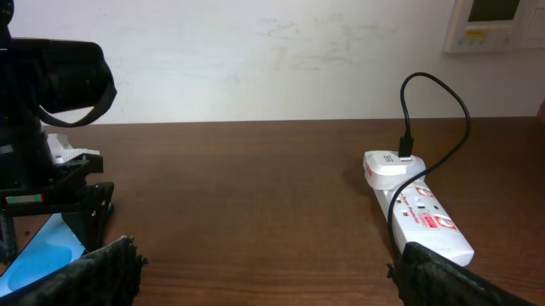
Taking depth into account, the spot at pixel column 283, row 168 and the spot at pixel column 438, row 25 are 16.0 in apart.
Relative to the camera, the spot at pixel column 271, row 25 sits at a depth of 20.9 in.
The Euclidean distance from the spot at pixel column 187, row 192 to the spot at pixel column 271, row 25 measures 13.8 in.
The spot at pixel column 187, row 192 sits 15.9 in from the camera.
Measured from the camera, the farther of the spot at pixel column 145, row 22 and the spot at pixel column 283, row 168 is the spot at pixel column 145, row 22.
